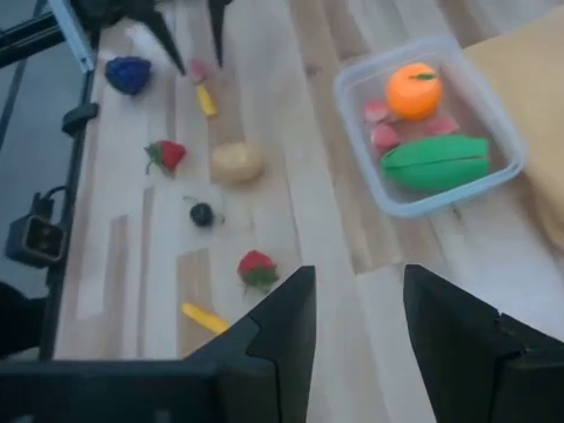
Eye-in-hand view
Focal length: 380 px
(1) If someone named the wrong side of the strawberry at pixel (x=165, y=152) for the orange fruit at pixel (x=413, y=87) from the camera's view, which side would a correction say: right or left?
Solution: Right
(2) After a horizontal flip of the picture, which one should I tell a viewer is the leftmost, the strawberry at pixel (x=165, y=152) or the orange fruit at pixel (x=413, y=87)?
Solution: The orange fruit
